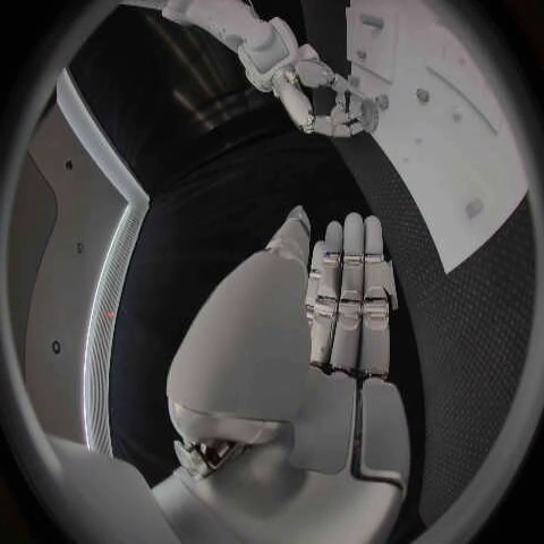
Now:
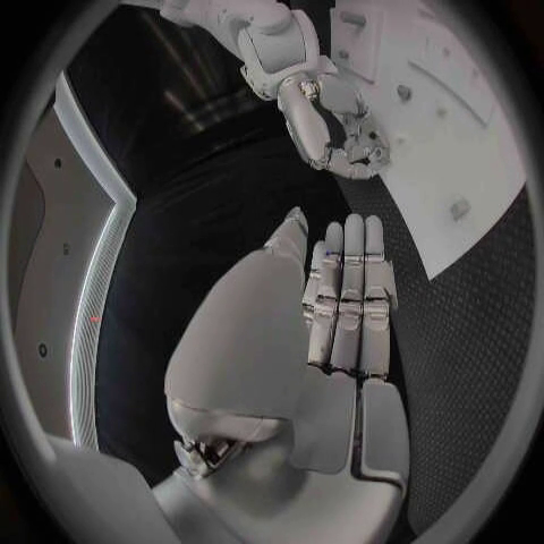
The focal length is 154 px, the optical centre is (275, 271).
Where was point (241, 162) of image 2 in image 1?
[253, 159]
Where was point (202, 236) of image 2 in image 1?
[216, 233]
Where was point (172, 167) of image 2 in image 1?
[184, 165]
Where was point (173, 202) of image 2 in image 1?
[186, 200]
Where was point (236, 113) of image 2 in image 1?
[246, 111]
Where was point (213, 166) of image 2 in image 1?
[225, 163]
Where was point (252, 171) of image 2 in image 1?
[264, 168]
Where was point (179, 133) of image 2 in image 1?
[190, 132]
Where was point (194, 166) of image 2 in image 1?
[205, 164]
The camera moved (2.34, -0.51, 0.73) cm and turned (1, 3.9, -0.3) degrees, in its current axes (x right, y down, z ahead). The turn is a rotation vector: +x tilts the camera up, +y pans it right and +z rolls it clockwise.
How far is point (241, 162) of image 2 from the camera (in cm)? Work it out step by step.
Match in image 1: (253, 159)
Lens distortion: too large to triangulate
Estimated depth ≈ 120.1 cm
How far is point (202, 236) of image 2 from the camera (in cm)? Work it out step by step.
Match in image 1: (216, 233)
Lens distortion: too large to triangulate
Estimated depth ≈ 89.2 cm
